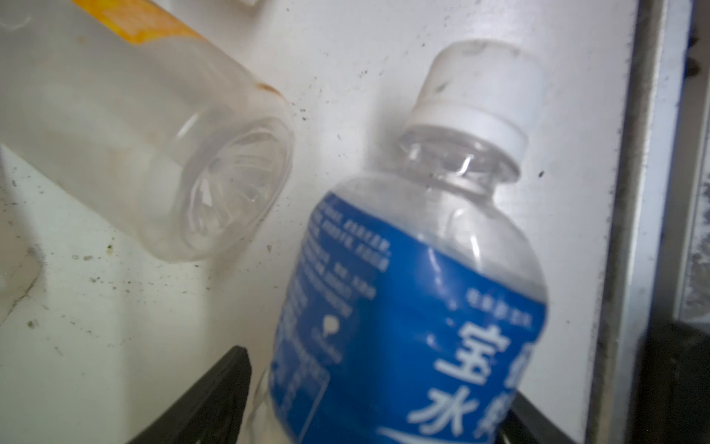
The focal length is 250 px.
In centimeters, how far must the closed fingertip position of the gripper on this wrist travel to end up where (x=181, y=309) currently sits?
8.6

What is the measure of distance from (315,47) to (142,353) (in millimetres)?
157

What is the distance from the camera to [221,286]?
4.50 inches

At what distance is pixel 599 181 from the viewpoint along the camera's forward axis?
9.3 cm

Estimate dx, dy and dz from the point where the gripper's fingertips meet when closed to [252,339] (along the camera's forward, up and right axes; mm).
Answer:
(21, 0, -46)

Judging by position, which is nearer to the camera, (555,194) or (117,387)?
(555,194)

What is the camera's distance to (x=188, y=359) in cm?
12.0

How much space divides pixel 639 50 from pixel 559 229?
6.5 cm

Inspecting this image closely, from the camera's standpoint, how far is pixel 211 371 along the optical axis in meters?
0.079

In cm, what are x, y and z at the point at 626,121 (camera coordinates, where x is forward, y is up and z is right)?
(9.1, 3.5, 10.0)

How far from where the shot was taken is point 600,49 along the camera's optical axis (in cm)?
9.0

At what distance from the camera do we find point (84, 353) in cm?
12.6

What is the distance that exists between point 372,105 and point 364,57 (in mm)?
18

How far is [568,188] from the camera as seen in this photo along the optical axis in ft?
0.311

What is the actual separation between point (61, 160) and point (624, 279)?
0.181 metres

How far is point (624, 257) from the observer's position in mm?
94

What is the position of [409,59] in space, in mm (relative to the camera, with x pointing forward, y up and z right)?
(97, 60, 22)

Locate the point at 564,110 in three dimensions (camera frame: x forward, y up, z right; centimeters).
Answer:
(9.3, 3.9, 7.9)

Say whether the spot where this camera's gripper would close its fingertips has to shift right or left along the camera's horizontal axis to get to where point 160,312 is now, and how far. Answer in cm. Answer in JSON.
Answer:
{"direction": "left", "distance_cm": 9.3}

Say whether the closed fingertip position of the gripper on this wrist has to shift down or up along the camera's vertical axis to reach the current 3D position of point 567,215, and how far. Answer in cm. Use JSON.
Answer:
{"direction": "up", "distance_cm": 5.3}

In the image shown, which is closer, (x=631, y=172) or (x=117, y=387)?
(x=631, y=172)

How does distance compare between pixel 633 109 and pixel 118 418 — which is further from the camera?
pixel 118 418

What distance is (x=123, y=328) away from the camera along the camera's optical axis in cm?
12.2

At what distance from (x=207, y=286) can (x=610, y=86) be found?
18.0 centimetres

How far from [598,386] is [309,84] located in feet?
0.537
